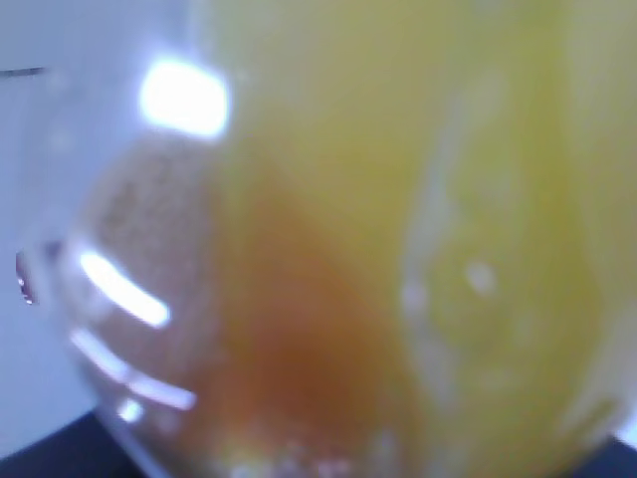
the spot at pixel (603, 463) distance from lens = 6.4 centimetres
camera depth of the spot at pixel (589, 439) = 7.3 centimetres
the spot at pixel (575, 461) distance to camera = 6.5 centimetres
